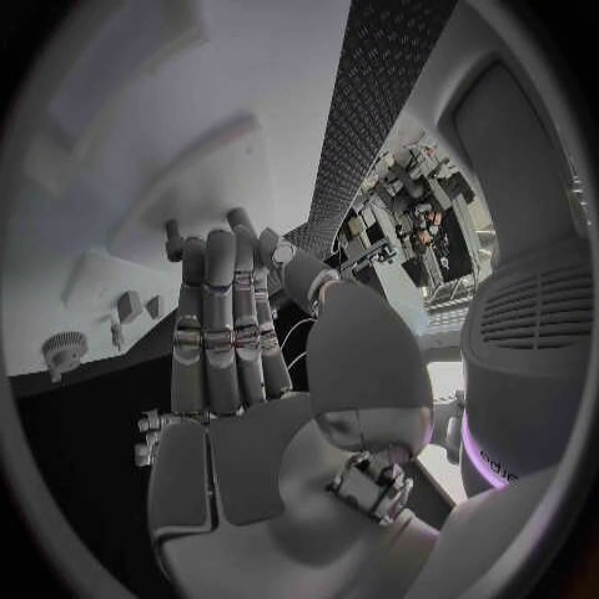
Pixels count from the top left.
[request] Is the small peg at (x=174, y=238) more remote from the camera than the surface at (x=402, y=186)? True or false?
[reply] False.
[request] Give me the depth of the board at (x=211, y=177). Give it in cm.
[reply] I'd estimate 8.1 centimetres.
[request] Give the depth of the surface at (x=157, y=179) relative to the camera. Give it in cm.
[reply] It's 6.0 centimetres away.
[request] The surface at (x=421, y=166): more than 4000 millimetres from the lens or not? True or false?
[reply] False.
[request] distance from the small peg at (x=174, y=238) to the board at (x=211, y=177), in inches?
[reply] Straight line: 1.4 inches.
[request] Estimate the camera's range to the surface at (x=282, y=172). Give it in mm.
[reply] It's roughly 119 millimetres from the lens.
